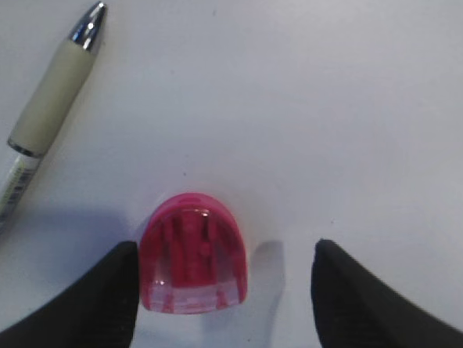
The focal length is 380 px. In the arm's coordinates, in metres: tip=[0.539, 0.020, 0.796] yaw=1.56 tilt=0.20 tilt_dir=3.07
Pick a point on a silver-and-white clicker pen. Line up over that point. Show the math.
Silver-and-white clicker pen: pixel (36, 128)
Going straight down, the gripper lands at: (225, 256)
Error right in the image ≈ -0.061 m
Error up in the image ≈ 0.041 m
Image right, in the arm's axes = (cos(yaw), sin(yaw)) = (cos(1.56), sin(1.56)) = (0.011, 1.000)
Image up, in the arm's axes = (-sin(yaw), cos(yaw)) = (-1.000, 0.011)
Move = error right × image right + error up × image up = -0.061 × (0.011, 1.000) + 0.041 × (-1.000, 0.011) = (-0.042, -0.061) m
New position = tip + move = (0.539, 0.020) + (-0.042, -0.061) = (0.497, -0.041) m
Distance to move = √((-0.042)² + (-0.061)²) = 0.074 m
Lined up already (within 0.02 m)? 0.074 ≥ 0.02, so no
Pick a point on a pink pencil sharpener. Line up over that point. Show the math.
Pink pencil sharpener: pixel (192, 254)
Going straight down, the gripper lands at: (225, 256)
Error right in the image ≈ -0.011 m
Error up in the image ≈ 0.000 m
Image right, in the arm's axes = (cos(yaw), sin(yaw)) = (cos(1.56), sin(1.56)) = (0.011, 1.000)
Image up, in the arm's axes = (-sin(yaw), cos(yaw)) = (-1.000, 0.011)
Move = error right × image right + error up × image up = -0.011 × (0.011, 1.000) + 0.000 × (-1.000, 0.011) = (0.000, -0.011) m
New position = tip + move = (0.539, 0.020) + (0.000, -0.011) = (0.539, 0.009) m
Distance to move = √(0.000² + (-0.011)²) = 0.011 m
Lined up already (within 0.02 m)? 0.011 < 0.02, so yes
